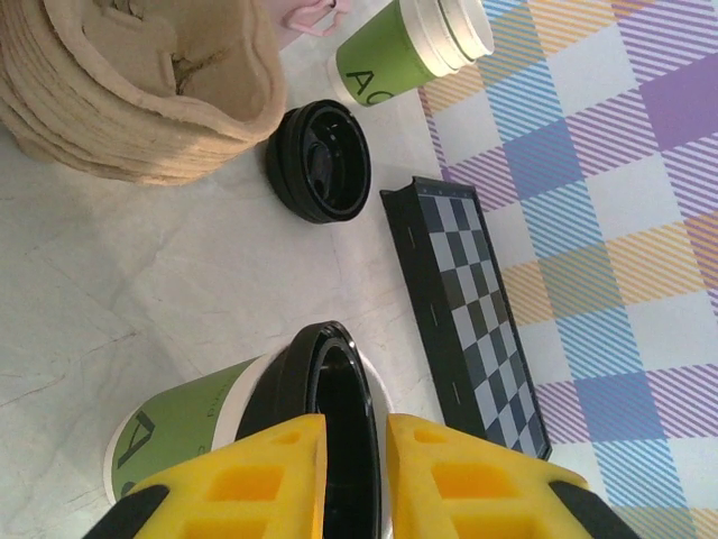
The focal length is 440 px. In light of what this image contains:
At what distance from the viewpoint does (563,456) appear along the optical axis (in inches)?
24.66

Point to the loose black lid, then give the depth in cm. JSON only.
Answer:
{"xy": [320, 176], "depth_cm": 33.9}

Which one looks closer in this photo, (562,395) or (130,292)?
(130,292)

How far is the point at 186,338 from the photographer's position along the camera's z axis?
24.3 cm

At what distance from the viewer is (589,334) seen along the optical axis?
597 millimetres

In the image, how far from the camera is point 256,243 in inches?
12.00

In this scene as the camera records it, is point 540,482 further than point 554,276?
No

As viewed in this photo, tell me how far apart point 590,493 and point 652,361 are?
615 mm

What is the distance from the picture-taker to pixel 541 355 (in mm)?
633

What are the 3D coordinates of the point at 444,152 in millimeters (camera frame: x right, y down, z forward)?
(145, -187, 694)

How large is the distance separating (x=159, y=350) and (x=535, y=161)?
1.854ft

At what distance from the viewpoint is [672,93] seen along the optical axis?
0.526 metres

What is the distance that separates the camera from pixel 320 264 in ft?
1.161

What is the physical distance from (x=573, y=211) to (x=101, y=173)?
0.580 meters

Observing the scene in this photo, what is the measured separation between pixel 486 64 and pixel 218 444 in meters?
0.669

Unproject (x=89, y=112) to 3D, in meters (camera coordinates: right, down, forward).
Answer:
(-0.092, -0.055, 0.153)

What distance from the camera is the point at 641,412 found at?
1.868 feet

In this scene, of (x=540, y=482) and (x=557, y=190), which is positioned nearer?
(x=540, y=482)
